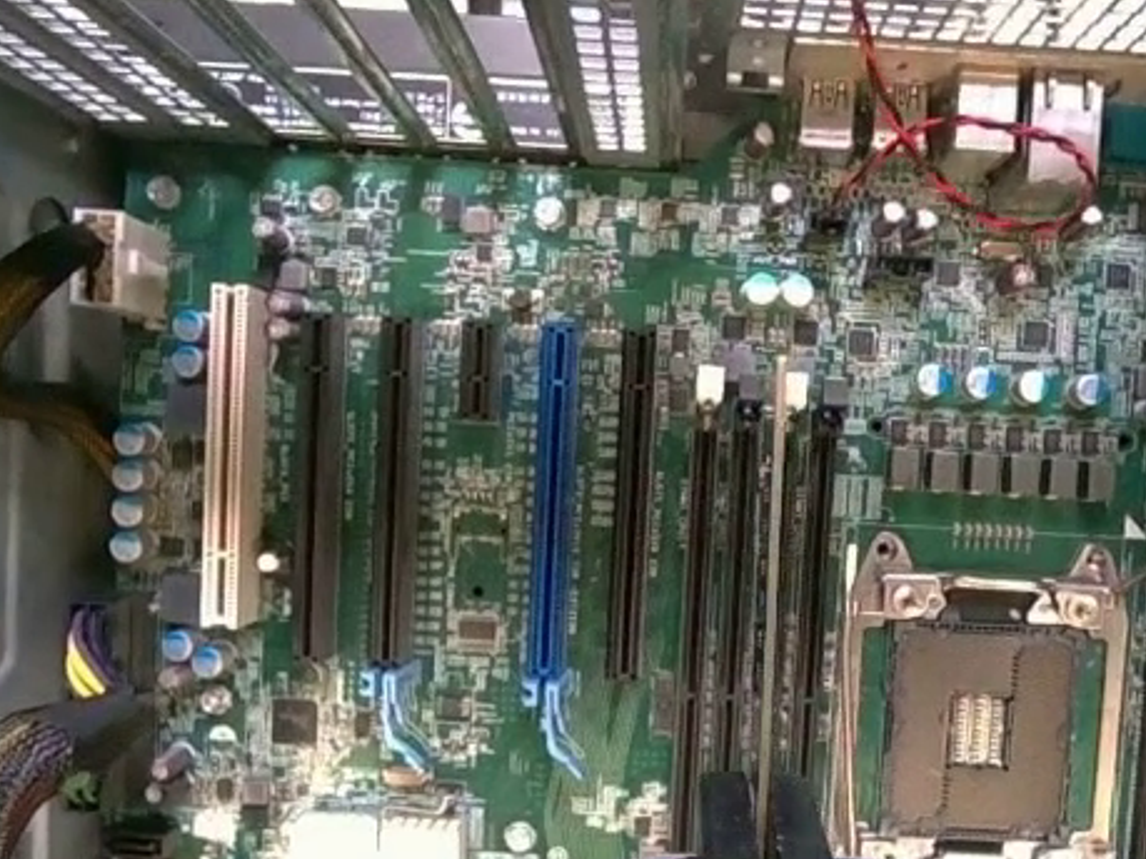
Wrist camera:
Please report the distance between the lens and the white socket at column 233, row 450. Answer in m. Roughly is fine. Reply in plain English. Measured from the camera, the white socket at column 233, row 450 is 0.24 m away.
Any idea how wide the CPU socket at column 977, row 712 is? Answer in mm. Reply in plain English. The physical width of the CPU socket at column 977, row 712 comes out to 47 mm.
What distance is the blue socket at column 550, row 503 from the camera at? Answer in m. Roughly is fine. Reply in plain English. In camera coordinates, the blue socket at column 550, row 503 has a depth of 0.25 m.
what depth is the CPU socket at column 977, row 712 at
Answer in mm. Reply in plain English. The z-distance from the camera to the CPU socket at column 977, row 712 is 259 mm.
